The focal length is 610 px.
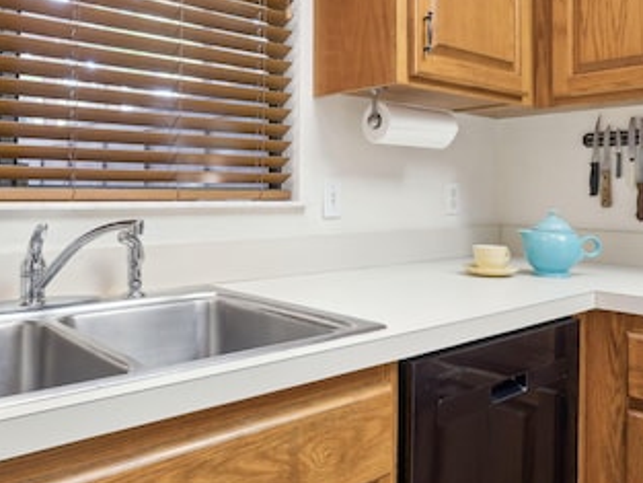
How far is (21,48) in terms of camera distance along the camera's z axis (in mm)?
1177

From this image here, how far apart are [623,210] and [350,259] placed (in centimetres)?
92

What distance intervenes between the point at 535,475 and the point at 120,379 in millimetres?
961

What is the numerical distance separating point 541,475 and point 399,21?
1064mm

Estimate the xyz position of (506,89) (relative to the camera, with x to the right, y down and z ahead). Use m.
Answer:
(0.53, -0.44, 1.76)

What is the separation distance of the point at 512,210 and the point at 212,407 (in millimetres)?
1721

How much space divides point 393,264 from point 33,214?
1.07 m

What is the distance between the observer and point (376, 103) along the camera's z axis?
169 centimetres

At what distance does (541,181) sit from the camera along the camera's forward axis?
2.19 meters

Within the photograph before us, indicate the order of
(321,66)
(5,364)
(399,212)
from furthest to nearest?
(399,212)
(321,66)
(5,364)

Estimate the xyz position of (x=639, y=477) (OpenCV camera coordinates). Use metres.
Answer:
(0.69, 0.51, 1.41)

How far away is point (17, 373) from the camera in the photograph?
107cm

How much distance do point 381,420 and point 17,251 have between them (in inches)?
30.5

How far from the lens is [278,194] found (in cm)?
165

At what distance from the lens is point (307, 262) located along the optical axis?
66.3 inches

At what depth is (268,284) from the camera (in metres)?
1.52

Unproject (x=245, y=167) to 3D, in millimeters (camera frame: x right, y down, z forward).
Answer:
(-202, -198, 1591)

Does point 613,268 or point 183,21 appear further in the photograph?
point 613,268

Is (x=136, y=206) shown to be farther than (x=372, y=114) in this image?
No

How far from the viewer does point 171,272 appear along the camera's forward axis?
1.42 meters

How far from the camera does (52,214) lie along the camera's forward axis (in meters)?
1.25

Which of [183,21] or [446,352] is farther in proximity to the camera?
[183,21]

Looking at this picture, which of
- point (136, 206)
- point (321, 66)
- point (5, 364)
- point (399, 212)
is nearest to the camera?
point (5, 364)
